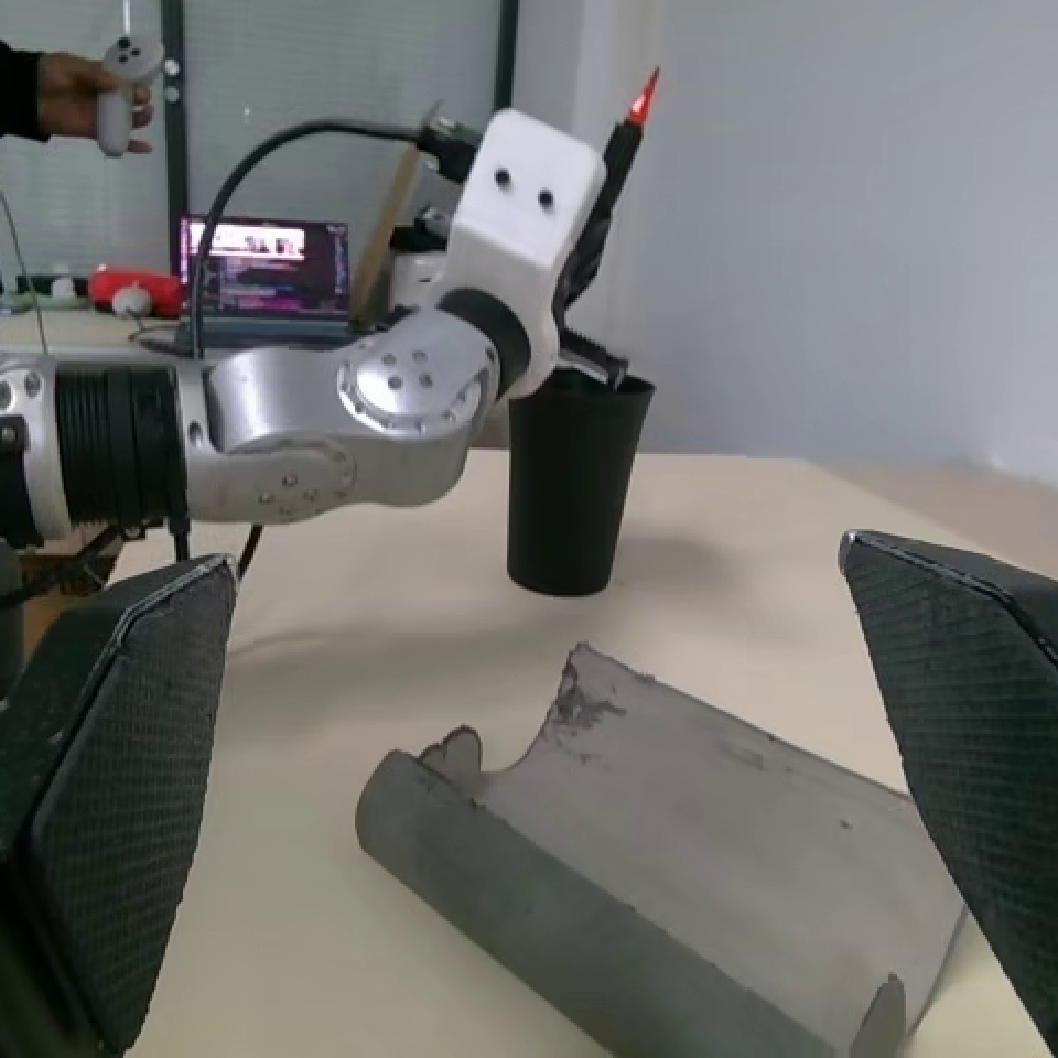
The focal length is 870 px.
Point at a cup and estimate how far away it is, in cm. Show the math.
Position in the image: (580, 512)
Edge pixels: (511, 467), (627, 494)
Size in the image = √((627 − 511)² + (494 − 467)²) = 119 px
Actual size ≈ 6.9 cm
Distance from the camera = focal length × actual size ÷ size in the image = 870 × 6.9 ÷ 119 = 50.4 cm
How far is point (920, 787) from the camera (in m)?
0.09
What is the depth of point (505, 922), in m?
0.25
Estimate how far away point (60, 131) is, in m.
0.96
